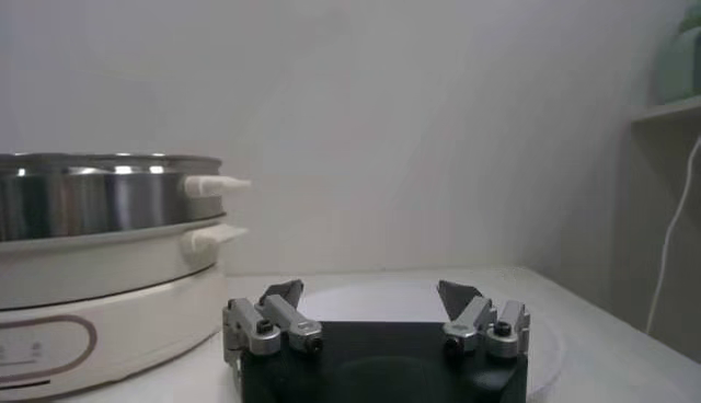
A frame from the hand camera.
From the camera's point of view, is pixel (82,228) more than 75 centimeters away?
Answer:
No.
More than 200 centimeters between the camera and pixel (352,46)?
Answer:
No.
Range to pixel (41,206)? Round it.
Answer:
31 centimeters.
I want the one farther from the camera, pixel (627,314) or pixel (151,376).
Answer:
Pixel (627,314).
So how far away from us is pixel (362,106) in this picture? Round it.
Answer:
71 centimeters.
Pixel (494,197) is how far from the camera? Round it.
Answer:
71 centimeters.
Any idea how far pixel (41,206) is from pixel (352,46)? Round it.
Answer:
56 centimeters.
